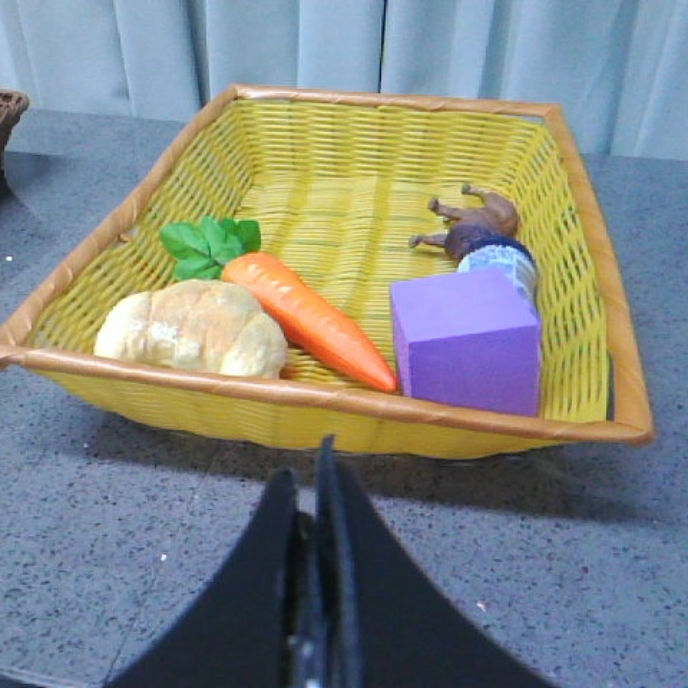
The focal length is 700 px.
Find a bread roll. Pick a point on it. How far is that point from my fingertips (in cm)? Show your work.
Where the fingertips would meet: at (317, 521), depth ≈ 11.7 cm
Bread roll: at (192, 327), depth ≈ 35.6 cm
Ahead = object depth - fingertip depth = 35.6 - 11.7 = 23.9 cm
Right of the fingertips ≈ -5.7 cm
Down from the fingertips ≈ -3.2 cm
Distance = √(ahead² + right² + down²) = √(23.9² + (-5.7)² + (-3.2)²) = 24.8 cm
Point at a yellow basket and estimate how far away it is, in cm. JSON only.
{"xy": [318, 409], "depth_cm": 30.5}
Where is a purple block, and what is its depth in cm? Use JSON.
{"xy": [465, 343], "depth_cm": 32.4}
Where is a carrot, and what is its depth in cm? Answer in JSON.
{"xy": [311, 320], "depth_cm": 39.7}
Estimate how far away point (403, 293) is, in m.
0.361
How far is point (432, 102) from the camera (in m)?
0.596
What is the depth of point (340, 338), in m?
0.381
